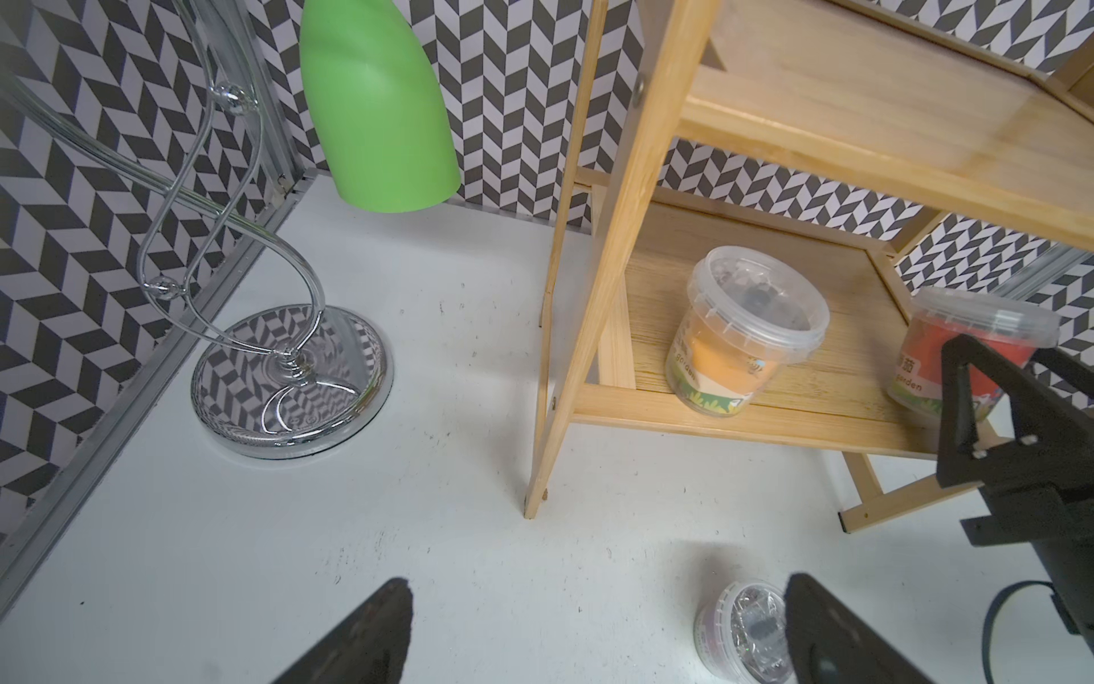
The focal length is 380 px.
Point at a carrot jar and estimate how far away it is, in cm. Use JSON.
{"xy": [754, 324], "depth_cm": 16.9}
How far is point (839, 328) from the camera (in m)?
0.307
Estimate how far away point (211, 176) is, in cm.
41.4
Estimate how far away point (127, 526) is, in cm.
27.9
